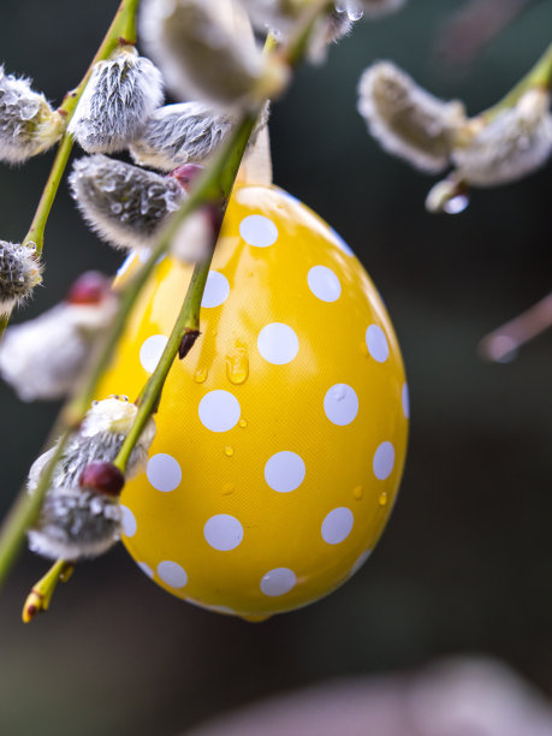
- closer to camera: the reddish bud @ (102, 478) or point (290, 268)?
- The reddish bud @ (102, 478)
- Give the depth of the yellow easter egg relative to the camera. [cm]
- ~16.9 cm
- Depth of point (261, 398) from the viewer (cm)?
- ~16.9 cm
